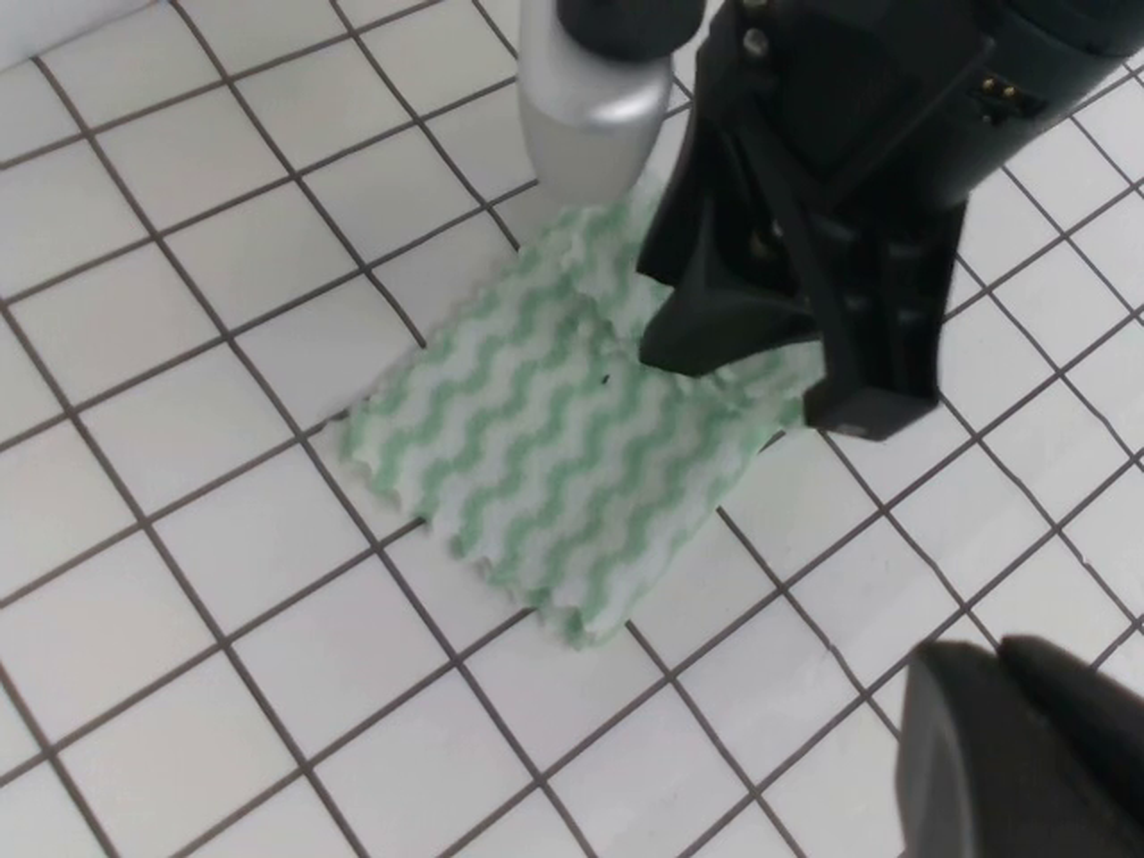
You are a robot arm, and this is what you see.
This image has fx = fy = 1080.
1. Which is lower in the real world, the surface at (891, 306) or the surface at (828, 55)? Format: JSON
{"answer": "surface at (891, 306)"}
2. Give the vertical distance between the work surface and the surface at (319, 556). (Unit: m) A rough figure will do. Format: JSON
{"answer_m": 0.00}
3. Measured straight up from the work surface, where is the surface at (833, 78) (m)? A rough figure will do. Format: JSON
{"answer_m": 0.15}
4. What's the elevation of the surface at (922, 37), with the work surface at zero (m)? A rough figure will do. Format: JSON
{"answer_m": 0.17}
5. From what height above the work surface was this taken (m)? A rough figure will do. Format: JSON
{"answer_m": 0.30}
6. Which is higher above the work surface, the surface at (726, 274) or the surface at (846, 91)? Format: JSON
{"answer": "surface at (846, 91)"}
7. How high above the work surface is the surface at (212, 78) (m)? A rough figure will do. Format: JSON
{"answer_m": 0.00}
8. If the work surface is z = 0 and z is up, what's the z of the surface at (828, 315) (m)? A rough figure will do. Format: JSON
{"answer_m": 0.13}
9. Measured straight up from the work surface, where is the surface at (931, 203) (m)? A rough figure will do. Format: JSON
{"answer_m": 0.13}
